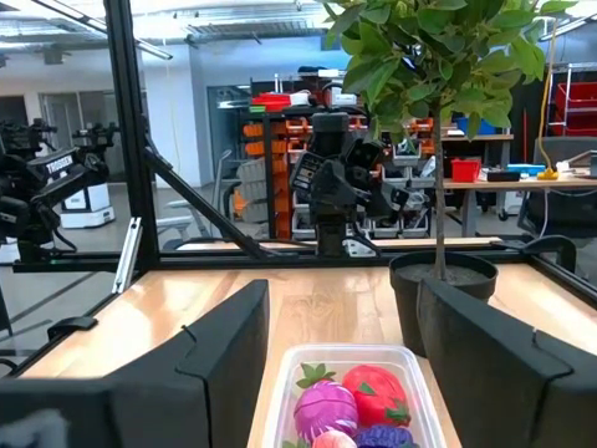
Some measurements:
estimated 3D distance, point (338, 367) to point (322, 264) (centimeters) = 38.3
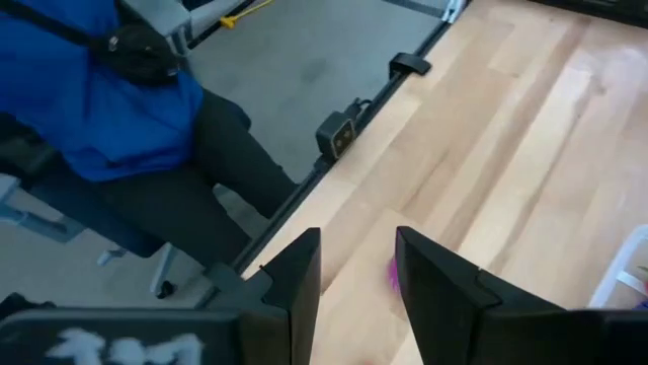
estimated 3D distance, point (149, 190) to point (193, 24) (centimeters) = 167.6
